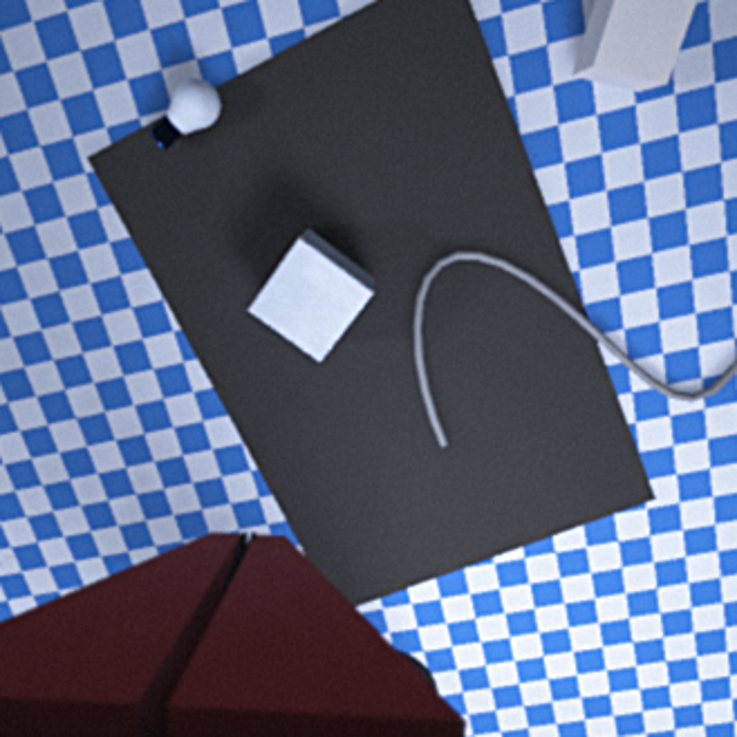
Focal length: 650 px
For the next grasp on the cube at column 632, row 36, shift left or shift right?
right
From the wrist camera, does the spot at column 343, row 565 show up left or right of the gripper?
right
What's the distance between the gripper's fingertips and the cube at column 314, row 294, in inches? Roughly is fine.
9
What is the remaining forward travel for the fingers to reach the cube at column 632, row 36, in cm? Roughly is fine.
24
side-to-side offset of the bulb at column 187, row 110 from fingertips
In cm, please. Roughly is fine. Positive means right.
-7
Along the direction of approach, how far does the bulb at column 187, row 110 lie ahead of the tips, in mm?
262
